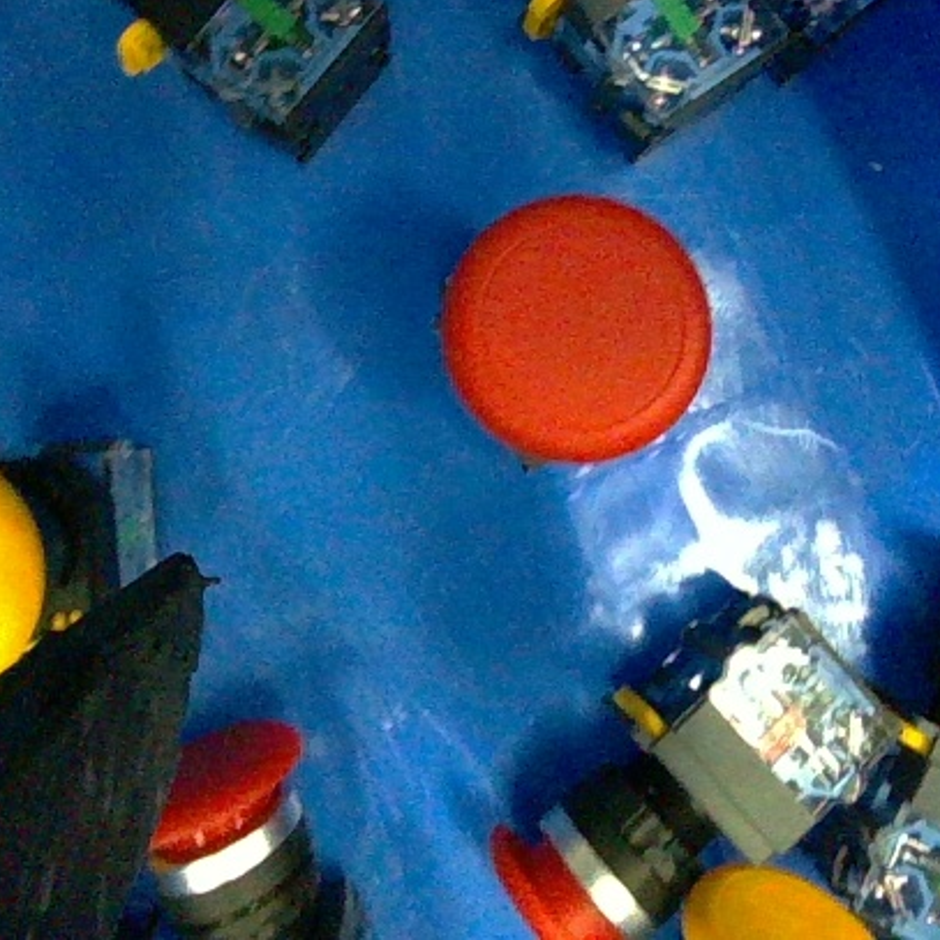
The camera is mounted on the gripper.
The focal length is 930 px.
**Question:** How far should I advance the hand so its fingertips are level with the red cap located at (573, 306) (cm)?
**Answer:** 3.3 cm

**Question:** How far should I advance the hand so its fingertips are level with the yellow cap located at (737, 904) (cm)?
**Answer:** 1.4 cm

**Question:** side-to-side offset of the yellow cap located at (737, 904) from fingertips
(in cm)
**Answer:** 3.3 cm right

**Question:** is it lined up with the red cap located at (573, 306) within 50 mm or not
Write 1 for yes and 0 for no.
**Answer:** 1

